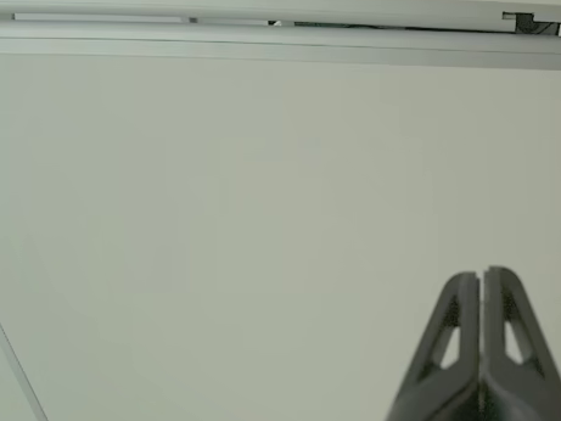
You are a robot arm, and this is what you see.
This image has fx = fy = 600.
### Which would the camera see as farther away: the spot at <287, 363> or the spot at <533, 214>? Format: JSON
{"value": "spot at <287, 363>"}

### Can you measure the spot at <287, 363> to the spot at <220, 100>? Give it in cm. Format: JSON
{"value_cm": 40.2}

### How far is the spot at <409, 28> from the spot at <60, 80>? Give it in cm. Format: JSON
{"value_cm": 41.6}

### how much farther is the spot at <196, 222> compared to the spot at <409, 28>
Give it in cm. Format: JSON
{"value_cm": 21.0}

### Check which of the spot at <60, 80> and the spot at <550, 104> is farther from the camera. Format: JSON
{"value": "spot at <60, 80>"}

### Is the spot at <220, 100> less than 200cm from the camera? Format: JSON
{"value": true}

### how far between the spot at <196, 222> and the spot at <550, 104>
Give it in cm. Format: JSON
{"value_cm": 47.3}

